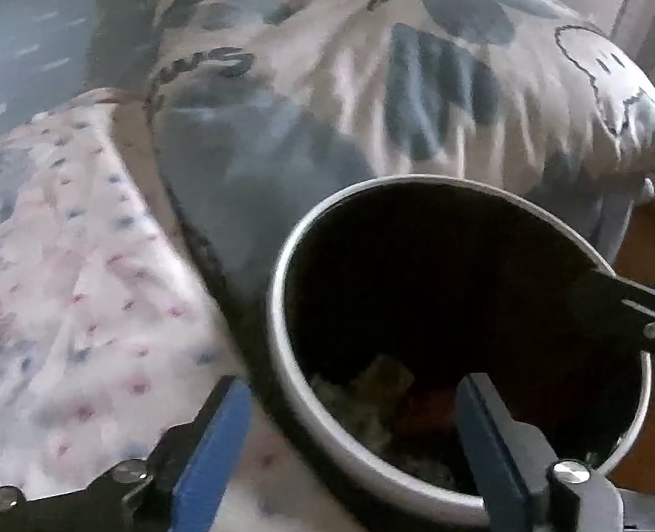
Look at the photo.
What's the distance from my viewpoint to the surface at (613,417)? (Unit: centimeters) 19.4cm
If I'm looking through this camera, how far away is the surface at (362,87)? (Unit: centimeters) 34.3cm
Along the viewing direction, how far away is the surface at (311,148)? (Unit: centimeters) 31.1cm
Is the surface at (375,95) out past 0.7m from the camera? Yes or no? no
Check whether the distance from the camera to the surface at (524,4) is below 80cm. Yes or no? yes
